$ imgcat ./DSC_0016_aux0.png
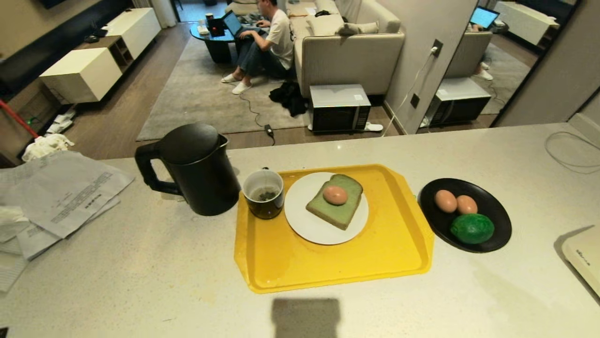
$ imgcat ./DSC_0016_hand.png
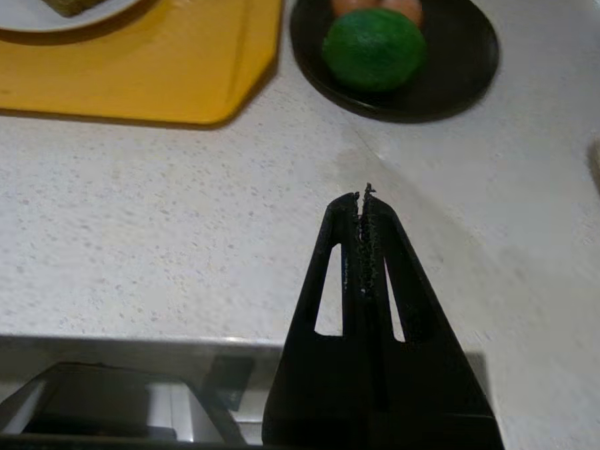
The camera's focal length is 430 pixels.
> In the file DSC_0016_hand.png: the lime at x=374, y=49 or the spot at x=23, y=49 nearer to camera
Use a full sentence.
The nearer to the camera, of the lime at x=374, y=49 and the spot at x=23, y=49, is the lime at x=374, y=49.
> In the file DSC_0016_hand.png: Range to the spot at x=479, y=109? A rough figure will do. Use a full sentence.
The spot at x=479, y=109 appears at a camera distance of 38 cm.
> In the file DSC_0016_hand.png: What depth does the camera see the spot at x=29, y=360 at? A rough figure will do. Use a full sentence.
The estimated depth of the spot at x=29, y=360 from the camera is 28 cm.
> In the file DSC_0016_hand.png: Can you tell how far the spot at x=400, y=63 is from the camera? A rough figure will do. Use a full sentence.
The spot at x=400, y=63 is at a depth of 33 cm.
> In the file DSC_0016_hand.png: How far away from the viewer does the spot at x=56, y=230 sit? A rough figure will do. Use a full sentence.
The estimated depth of the spot at x=56, y=230 from the camera is 30 cm.
